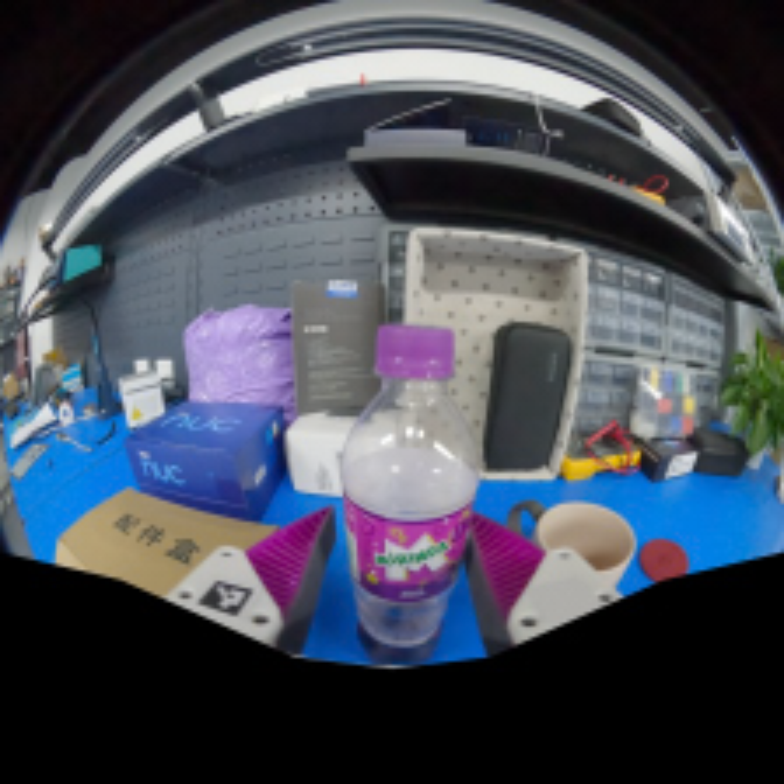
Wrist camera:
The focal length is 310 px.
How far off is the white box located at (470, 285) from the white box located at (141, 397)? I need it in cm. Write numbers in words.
seventy-five centimetres
